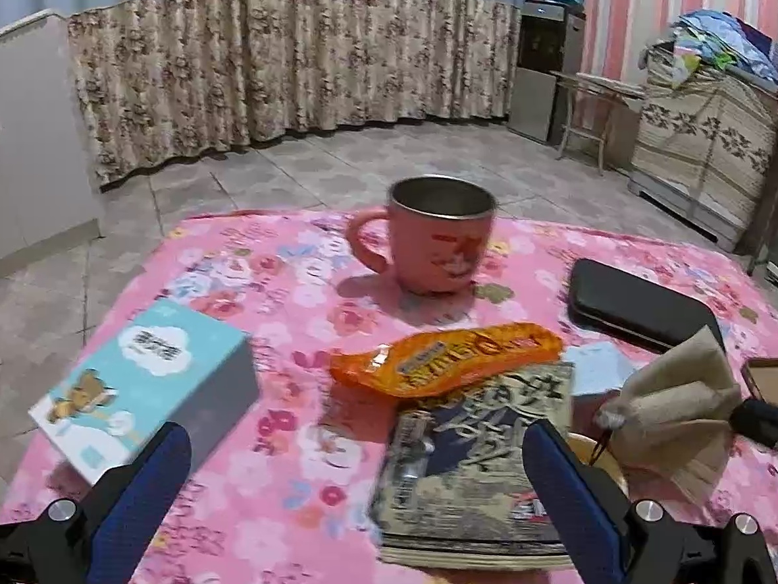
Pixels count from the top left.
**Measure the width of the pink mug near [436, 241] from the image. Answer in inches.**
The width across the pink mug near [436, 241] works out to 3.2 in.

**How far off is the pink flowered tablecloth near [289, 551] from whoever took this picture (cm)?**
Looking through the camera, the pink flowered tablecloth near [289, 551] is about 15.5 cm away.

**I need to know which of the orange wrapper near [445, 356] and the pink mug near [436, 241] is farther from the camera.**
Between the orange wrapper near [445, 356] and the pink mug near [436, 241], the one lying at greater depth is the pink mug.

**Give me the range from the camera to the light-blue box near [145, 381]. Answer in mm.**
The light-blue box near [145, 381] lies at roughly 170 mm from the camera.

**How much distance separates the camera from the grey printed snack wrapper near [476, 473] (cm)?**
The grey printed snack wrapper near [476, 473] appears at a camera distance of 16.3 cm.

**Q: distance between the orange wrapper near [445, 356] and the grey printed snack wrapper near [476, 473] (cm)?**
The real-world distance between the orange wrapper near [445, 356] and the grey printed snack wrapper near [476, 473] is approximately 7.0 cm.

